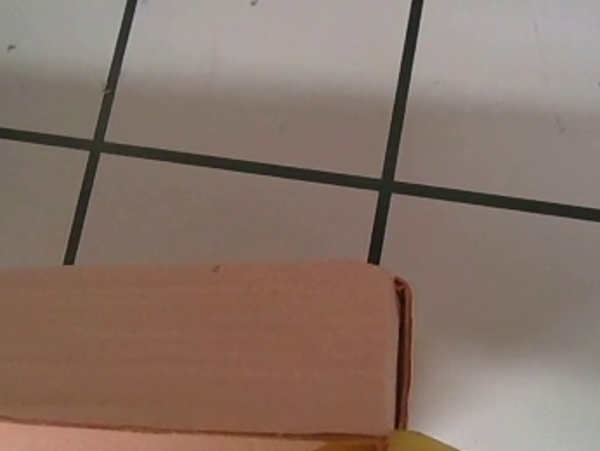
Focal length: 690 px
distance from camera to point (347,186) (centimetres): 21.6
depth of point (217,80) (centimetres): 23.3
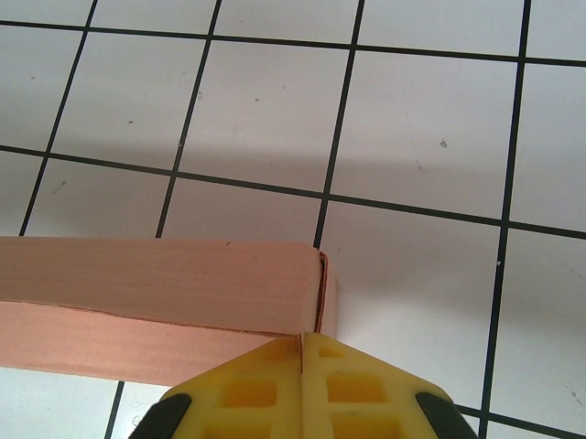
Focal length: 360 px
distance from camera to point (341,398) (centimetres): 7.1
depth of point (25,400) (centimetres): 22.2
